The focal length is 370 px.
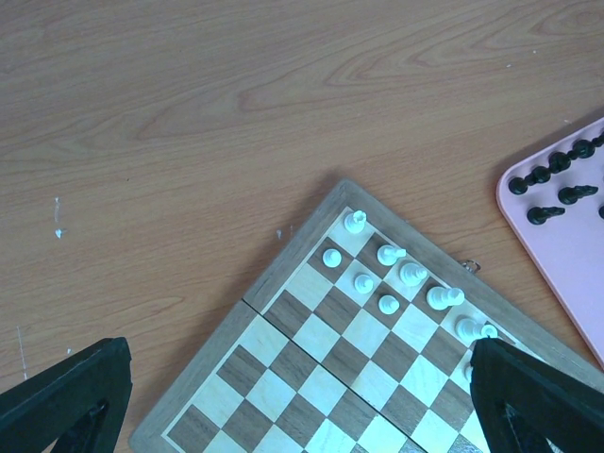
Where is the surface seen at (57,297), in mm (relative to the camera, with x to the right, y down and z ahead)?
(-218, 63, 330)

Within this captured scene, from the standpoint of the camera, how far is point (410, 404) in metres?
0.300

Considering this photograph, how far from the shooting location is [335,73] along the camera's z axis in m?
0.384

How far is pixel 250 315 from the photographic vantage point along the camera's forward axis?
30.9cm

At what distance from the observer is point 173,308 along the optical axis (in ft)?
1.089

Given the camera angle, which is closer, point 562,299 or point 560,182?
point 562,299

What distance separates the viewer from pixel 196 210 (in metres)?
0.350

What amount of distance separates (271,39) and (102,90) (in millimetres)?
182

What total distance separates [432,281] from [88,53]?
1.344ft

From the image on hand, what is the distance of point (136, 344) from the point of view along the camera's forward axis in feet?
1.064

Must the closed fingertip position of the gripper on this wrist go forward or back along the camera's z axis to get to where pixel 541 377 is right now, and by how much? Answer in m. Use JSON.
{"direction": "back", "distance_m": 0.026}

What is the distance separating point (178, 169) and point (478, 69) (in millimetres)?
331

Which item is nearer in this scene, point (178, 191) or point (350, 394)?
point (350, 394)

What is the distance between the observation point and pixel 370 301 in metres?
0.315

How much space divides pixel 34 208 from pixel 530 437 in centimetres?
40.6

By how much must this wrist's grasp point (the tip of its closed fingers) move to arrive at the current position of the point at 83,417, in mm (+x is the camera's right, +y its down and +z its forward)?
(-47, 7, -16)

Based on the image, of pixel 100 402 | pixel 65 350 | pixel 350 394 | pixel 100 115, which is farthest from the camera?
pixel 100 115

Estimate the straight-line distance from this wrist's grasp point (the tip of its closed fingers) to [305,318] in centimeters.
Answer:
21.9

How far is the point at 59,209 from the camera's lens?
1.134 ft

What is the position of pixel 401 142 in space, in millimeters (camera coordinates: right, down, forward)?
(104, -87, 372)

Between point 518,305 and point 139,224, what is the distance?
36.5 cm

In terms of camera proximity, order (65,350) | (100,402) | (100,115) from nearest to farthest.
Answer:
1. (100,402)
2. (65,350)
3. (100,115)

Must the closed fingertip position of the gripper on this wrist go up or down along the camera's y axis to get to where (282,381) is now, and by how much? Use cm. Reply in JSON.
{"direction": "down", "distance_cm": 9.1}

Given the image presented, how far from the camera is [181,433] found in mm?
290

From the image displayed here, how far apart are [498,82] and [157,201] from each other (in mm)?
373

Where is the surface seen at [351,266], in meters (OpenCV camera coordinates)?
(0.046, 0.033, 0.321)

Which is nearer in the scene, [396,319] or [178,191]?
[396,319]
